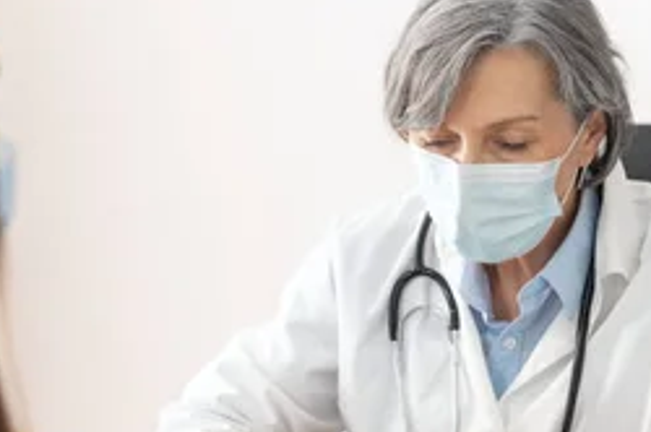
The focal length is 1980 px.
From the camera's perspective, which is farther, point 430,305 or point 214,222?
point 214,222

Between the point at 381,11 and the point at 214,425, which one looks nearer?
the point at 214,425

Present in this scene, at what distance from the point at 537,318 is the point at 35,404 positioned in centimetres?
197

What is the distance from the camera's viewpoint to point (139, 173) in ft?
12.1

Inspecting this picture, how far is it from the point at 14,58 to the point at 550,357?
197cm

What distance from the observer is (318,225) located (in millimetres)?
3629

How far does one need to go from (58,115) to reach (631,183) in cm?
182

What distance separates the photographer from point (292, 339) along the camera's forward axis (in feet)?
7.00

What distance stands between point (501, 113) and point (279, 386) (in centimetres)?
39

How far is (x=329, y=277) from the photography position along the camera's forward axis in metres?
2.14

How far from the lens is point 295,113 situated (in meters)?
3.61

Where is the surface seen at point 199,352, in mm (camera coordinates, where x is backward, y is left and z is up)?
(-3741, 240, -260)

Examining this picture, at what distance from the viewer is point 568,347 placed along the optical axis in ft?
6.49

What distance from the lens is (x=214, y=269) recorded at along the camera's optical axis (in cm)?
370

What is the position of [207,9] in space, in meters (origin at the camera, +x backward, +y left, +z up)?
(-3.63, 0.22, 0.38)

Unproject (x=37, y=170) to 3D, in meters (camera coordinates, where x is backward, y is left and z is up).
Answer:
(-3.73, 0.54, 0.09)

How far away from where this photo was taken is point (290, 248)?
12.0 ft

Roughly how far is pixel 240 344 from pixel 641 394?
0.46m

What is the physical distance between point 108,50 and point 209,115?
23 centimetres

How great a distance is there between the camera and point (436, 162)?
2.00 m

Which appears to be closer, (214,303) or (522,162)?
(522,162)
